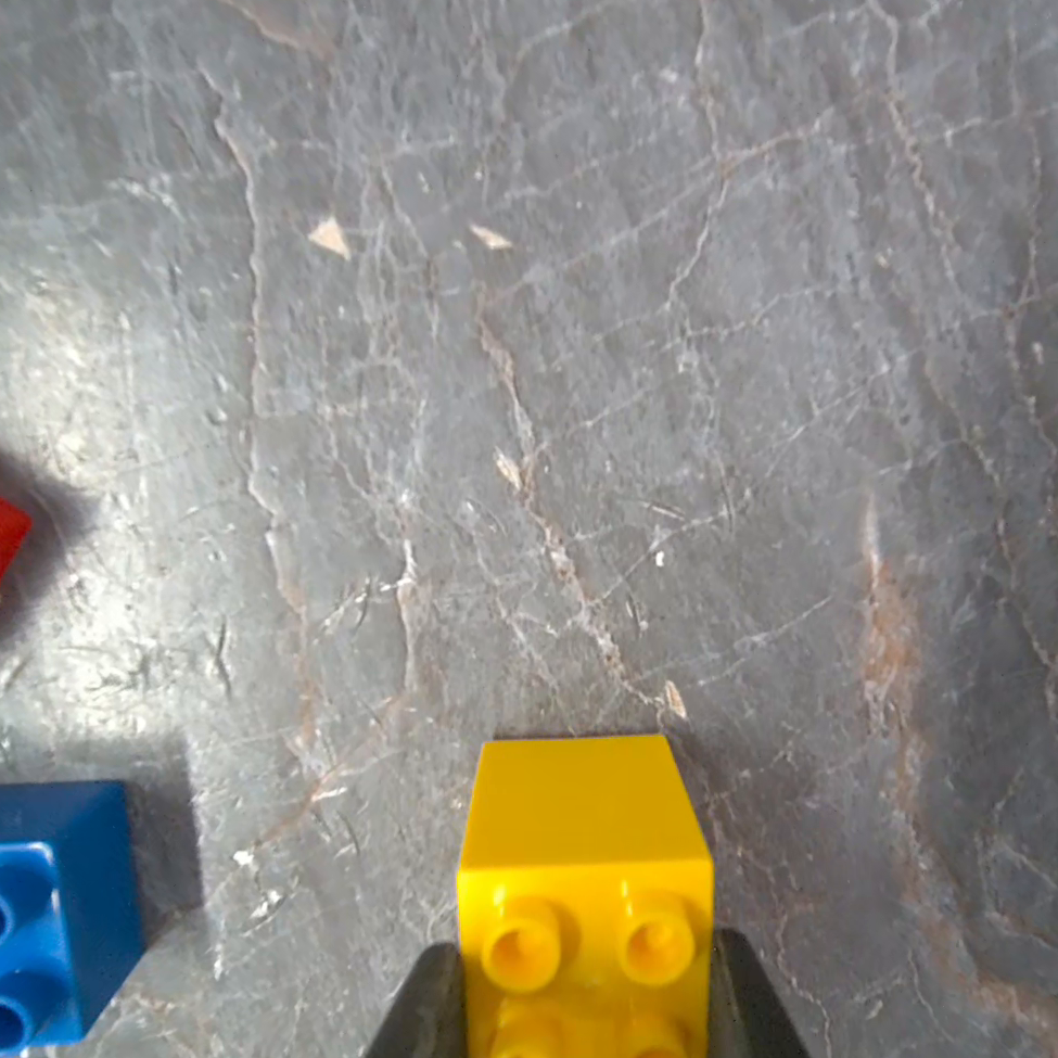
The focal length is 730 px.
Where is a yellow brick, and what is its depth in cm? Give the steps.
Location: (583, 879)
Edges: (459, 931), (711, 921)
Apparent span = sqrt((711 - 459)^2 + (931 - 921)^2) = 252 px
True span: about 3.1 cm
Depth = focal length * true span / apparent span = 730 * 3.1 / 252 = 9.0 cm
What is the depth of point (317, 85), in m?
0.107
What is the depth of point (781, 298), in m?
0.117
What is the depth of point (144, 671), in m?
0.120
